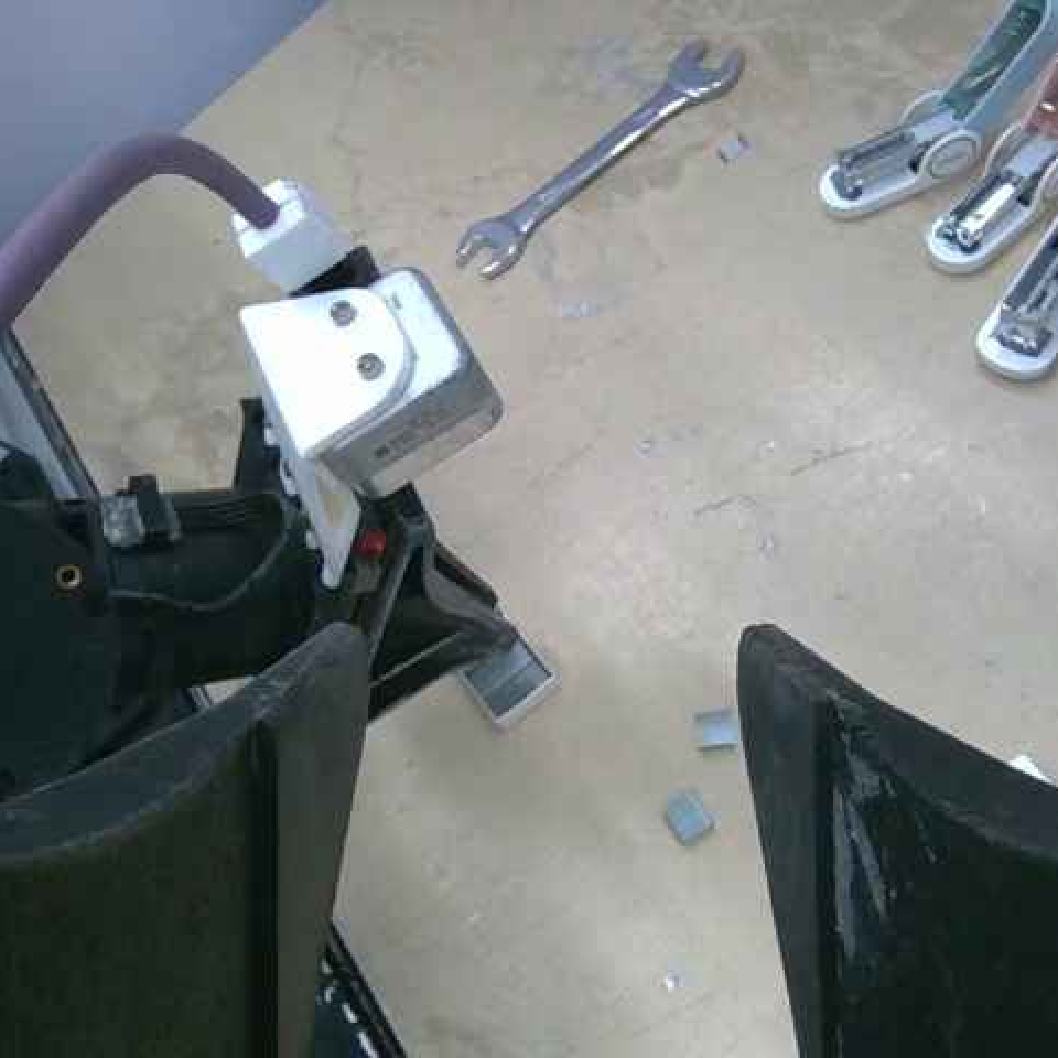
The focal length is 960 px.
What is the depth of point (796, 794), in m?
0.112
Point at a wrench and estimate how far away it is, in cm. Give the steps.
Pixel: (697, 82)
Endpoints: (490, 248), (706, 69)
Apparent span = √((706 - 490)² + (248 - 69)²) = 281 px
Actual span ≈ 14.0 cm
Distance from the camera = focal length · actual span / apparent span = 960 · 14.0 / 281 = 47.8 cm
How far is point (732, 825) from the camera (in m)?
0.347
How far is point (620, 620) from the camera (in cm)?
39.1
